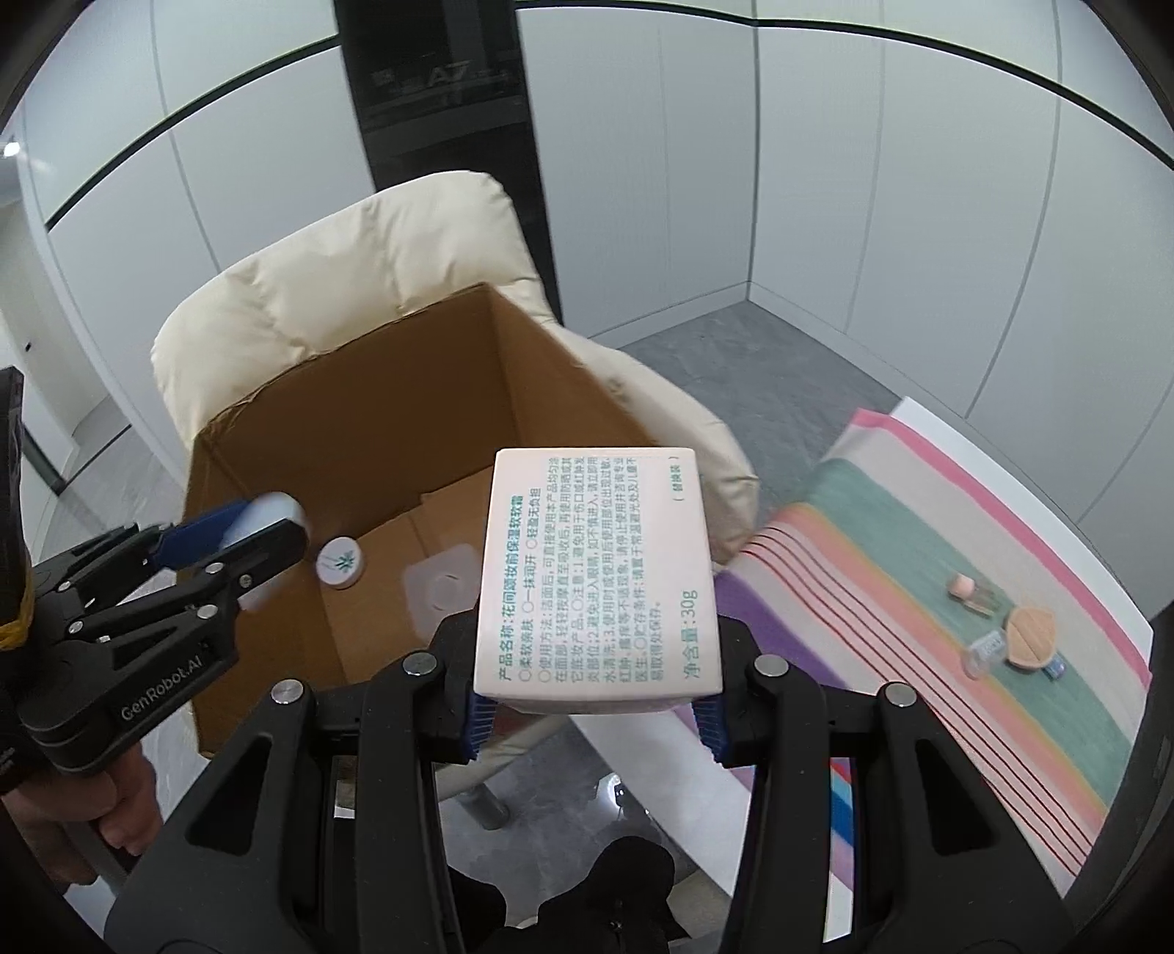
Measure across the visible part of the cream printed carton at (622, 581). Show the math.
True size ≈ 4.2 cm
Edges: (481, 581), (713, 581)
Size in the image = 713 − 481 = 232 px
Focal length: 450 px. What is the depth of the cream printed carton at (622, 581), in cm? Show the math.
Distance = focal length × true size ÷ size in the image = 450 × 4.2 ÷ 232 = 8.1 cm
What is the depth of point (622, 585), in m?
0.077
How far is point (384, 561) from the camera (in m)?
0.429
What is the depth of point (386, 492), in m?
0.438
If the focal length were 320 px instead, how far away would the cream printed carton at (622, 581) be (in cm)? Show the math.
Distance = focal length × true size ÷ size in the image = 320 × 4.2 ÷ 232 = 5.8 cm
